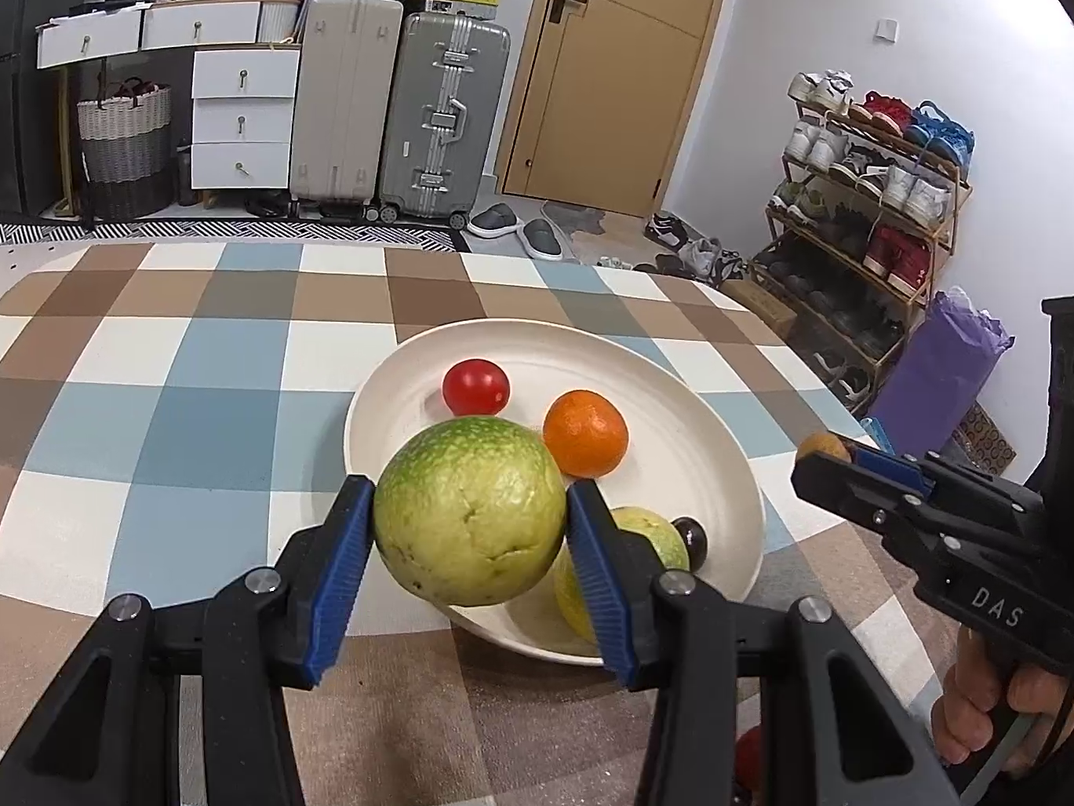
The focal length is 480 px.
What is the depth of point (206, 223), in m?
1.36
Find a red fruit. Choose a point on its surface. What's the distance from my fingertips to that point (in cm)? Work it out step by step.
Where the fingertips would meet: at (469, 488), depth ≈ 13.1 cm
Red fruit: at (476, 386), depth ≈ 22.5 cm
Forward = object depth − fingertip depth = 22.5 − 13.1 = 9.4 cm
Right of the fingertips ≈ 0.3 cm
Down from the fingertips ≈ -2.4 cm
Distance = √(forward² + right² + down²) = √(9.4² + 0.3² + (-2.4)²) = 9.7 cm
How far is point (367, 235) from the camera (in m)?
1.47
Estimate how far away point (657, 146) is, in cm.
213.9
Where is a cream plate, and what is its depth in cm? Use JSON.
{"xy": [686, 465], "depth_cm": 24.2}
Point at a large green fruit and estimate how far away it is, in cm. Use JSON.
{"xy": [472, 496], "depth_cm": 10.0}
